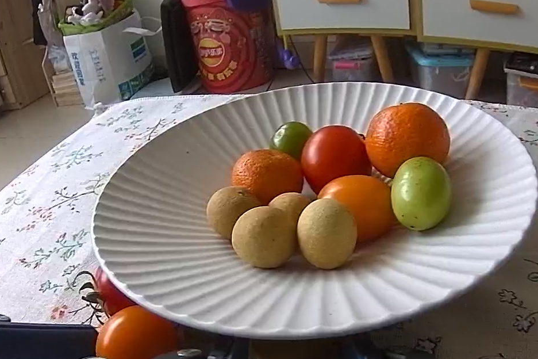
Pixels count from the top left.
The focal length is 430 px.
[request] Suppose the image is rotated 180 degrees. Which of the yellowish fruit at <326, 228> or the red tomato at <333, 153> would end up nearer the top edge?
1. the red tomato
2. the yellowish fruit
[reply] 2
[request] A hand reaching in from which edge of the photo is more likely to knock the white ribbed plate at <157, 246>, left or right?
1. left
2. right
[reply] 1
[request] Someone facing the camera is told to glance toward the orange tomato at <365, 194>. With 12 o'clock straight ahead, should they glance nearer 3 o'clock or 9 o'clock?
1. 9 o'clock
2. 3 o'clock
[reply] 1
